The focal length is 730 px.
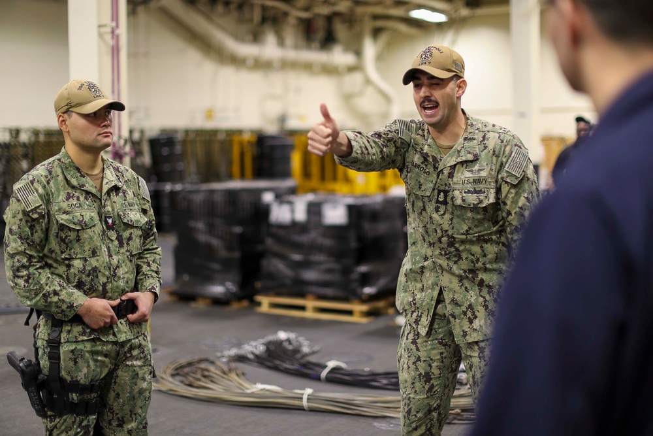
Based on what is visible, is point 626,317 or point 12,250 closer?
point 626,317

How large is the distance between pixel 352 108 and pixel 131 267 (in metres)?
19.5

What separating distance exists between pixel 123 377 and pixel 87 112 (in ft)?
4.01

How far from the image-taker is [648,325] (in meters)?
0.91

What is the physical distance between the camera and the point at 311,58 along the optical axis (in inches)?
821

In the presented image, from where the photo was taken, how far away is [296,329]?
26.9 feet

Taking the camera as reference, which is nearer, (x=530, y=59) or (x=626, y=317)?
(x=626, y=317)

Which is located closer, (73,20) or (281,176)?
(73,20)

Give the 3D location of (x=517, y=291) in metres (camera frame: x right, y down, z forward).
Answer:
(0.24, 0.09, 0.94)

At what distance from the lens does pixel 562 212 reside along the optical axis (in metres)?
0.91

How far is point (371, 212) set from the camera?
877 cm

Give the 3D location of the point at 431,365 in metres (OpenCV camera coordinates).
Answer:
(0.49, 0.68, 3.39)

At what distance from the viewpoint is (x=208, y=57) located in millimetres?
18406

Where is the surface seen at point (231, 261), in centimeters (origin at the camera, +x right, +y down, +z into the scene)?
(-121, 56, 937)

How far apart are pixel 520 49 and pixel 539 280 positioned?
37.2ft

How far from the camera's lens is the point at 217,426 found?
521 cm

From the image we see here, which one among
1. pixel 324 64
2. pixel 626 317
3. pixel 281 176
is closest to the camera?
pixel 626 317

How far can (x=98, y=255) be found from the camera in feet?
11.0

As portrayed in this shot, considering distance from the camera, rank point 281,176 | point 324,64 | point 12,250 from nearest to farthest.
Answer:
point 12,250, point 281,176, point 324,64

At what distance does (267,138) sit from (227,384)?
11.2 meters

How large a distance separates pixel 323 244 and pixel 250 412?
348 cm

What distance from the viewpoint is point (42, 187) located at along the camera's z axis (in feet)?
10.7

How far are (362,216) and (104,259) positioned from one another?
218 inches
